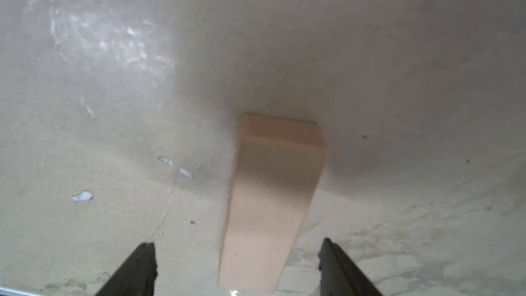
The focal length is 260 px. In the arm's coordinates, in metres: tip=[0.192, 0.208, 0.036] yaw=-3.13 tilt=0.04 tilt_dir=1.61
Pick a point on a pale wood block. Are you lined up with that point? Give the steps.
Pale wood block: at (282, 153)
Going straight down, the gripper lands at: (239, 232)
Gap right in the picture ≈ 0.013 m
Gap up in the picture ≈ 0.040 m
Picture right, in the arm's axes = (cos(yaw), sin(yaw)) = (cos(-3.13), sin(-3.13)) = (-1.000, -0.012)
Picture up, in the arm's axes = (-sin(yaw), cos(yaw)) = (0.012, -1.000)
Move = gap right * picture right + gap up * picture up = 0.013 * (-1.000, -0.012) + 0.040 * (0.012, -1.000) = (-0.013, -0.040) m
Target = tip + move = (0.192, 0.208) + (-0.013, -0.040) = (0.179, 0.168) m
Distance to move = sqrt((-0.013)^2 + (-0.040)^2) = 0.042 m
Lined up (within 0.02 m)? 0.042 >= 0.02, so no
